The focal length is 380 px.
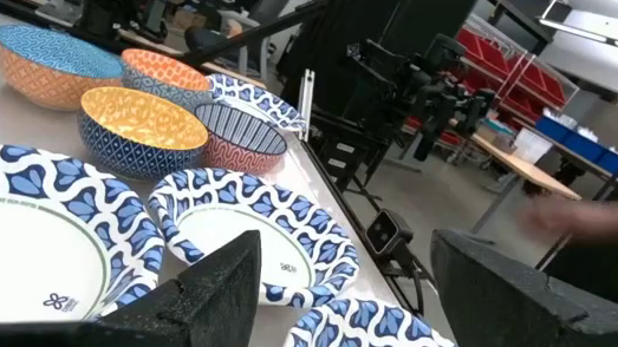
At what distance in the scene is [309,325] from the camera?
0.269 metres

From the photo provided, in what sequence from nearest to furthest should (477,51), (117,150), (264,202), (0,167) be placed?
(0,167)
(117,150)
(264,202)
(477,51)

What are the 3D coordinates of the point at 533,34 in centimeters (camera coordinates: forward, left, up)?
(426.8, -251.7, 155.4)

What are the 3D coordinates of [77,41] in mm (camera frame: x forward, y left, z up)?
(483, 291, 166)

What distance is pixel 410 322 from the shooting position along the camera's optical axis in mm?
310

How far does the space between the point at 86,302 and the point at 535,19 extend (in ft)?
16.940

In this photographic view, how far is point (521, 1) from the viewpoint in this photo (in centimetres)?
414.4

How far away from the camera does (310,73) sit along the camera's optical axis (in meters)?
0.805

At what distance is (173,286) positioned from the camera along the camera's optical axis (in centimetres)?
7.1

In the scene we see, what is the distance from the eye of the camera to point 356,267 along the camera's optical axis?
0.357 meters

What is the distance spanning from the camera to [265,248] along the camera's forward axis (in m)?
0.377

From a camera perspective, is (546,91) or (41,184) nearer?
(41,184)

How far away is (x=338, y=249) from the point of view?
381mm

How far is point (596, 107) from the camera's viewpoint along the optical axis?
13.333 ft

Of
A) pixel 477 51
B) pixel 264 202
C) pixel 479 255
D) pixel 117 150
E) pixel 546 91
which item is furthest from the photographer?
pixel 546 91

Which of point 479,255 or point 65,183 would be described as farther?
point 65,183

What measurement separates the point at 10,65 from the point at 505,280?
0.475 m

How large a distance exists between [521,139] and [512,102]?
1149 mm

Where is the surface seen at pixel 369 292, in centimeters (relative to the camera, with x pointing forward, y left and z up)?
(39.9, -6.3, -12.5)

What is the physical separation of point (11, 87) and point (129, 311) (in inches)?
18.32

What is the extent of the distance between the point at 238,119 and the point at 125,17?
1.043ft

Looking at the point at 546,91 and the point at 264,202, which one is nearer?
the point at 264,202

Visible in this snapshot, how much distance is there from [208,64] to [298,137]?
0.271 metres
